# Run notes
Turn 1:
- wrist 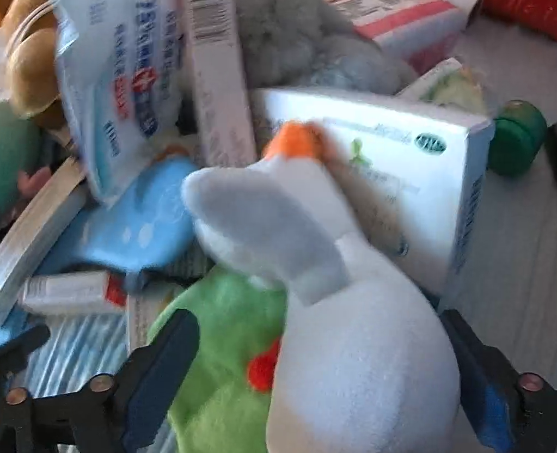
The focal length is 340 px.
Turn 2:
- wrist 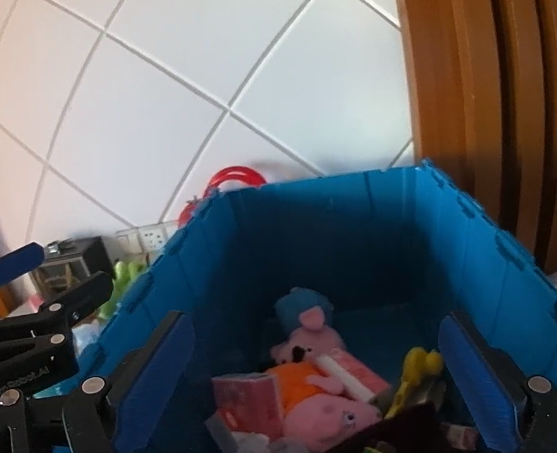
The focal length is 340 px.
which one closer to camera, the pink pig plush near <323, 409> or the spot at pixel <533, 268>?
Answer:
The spot at pixel <533, 268>.
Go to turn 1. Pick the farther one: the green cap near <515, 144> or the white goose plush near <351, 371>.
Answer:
The green cap.
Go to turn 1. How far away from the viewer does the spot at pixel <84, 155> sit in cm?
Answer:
About 13.4 cm.
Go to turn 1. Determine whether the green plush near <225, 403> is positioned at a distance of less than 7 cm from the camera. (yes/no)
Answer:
No.
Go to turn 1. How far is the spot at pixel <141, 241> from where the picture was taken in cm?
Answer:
About 14.8 cm.
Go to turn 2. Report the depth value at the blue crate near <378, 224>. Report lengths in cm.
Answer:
About 60.5 cm.
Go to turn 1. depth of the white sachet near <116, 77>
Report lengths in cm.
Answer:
About 12.4 cm.
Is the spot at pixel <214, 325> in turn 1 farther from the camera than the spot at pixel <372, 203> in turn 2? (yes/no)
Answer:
No.
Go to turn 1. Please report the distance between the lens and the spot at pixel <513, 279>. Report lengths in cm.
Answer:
About 16.2 cm.
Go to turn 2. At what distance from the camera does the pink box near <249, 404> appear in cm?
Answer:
About 36.1 cm.
